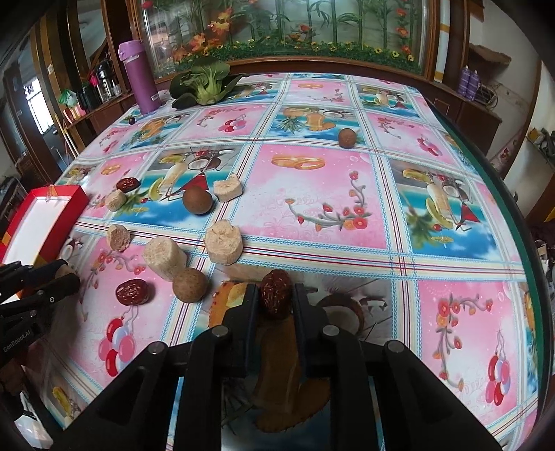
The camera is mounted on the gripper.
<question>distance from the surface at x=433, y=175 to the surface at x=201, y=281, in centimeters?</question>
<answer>My estimate is 25.9 cm.</answer>
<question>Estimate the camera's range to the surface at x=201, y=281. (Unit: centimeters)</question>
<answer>Somewhere near 12.4 cm.</answer>
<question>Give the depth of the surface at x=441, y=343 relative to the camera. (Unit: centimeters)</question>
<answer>It's roughly 9.5 cm from the lens.</answer>
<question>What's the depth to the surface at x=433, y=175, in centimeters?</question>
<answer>That's 19.2 cm.</answer>
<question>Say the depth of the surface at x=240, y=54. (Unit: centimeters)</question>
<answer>Estimated at 91.1 cm.</answer>
